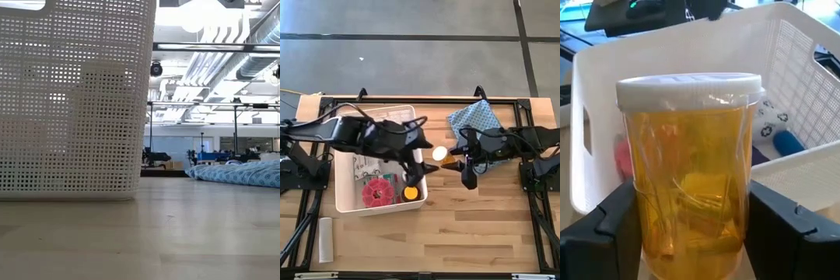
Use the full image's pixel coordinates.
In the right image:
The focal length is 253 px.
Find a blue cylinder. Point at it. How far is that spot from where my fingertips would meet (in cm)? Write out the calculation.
Where the fingertips would meet: at (694, 183), depth ≈ 10.9 cm
Blue cylinder: at (788, 143), depth ≈ 46.2 cm
Forward = object depth − fingertip depth = 46.2 − 10.9 = 35.3 cm
Right of the fingertips ≈ 20.6 cm
Down from the fingertips ≈ -1.3 cm
Distance = √(forward² + right² + down²) = √(35.3² + 20.6² + (-1.3)²) = 40.9 cm
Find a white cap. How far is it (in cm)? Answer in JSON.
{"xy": [690, 92], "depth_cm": 6.6}
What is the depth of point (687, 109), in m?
0.067
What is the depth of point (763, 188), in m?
0.089
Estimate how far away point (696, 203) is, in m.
0.077
